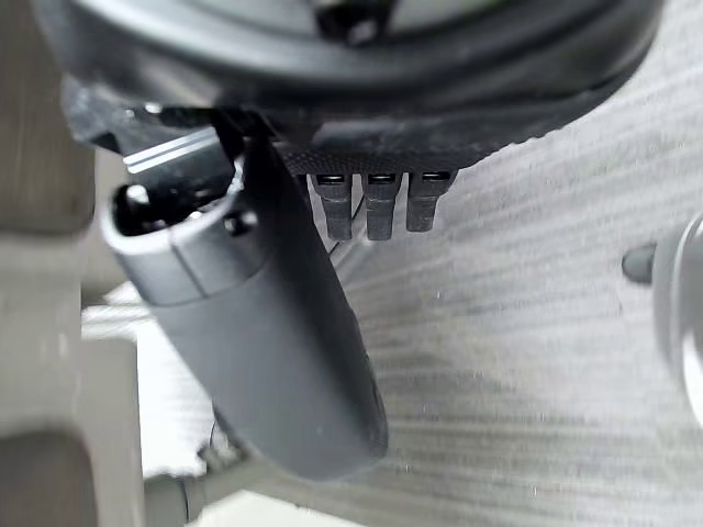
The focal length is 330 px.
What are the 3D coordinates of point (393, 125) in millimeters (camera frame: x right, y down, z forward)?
(6, -24, 55)

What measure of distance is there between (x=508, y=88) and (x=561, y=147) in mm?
623

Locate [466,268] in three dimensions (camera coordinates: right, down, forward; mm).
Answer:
(214, 0, 648)

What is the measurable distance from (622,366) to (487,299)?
0.719 feet

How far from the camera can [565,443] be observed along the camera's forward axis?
1.780 feet

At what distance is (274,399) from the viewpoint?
67 millimetres

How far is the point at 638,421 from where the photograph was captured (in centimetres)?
48.6

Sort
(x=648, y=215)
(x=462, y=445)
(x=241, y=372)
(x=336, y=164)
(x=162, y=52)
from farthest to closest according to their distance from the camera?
(x=462, y=445) > (x=648, y=215) > (x=336, y=164) > (x=241, y=372) > (x=162, y=52)

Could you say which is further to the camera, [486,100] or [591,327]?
[591,327]

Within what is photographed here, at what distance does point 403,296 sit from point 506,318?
218mm

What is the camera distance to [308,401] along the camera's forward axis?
6.8 cm

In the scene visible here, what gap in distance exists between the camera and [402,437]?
0.731 metres

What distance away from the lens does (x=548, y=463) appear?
21.90 inches

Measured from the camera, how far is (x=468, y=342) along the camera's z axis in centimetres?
64.3

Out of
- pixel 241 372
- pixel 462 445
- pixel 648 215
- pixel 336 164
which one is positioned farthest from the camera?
pixel 462 445

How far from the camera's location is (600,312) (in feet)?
1.697

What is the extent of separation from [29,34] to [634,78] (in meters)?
0.695

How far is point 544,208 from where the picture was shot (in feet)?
1.860

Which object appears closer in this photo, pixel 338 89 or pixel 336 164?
pixel 338 89

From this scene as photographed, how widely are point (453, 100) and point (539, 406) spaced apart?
652 mm

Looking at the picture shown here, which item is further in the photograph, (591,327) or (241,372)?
(591,327)

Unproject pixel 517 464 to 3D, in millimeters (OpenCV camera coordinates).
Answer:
(285, 348, 585)
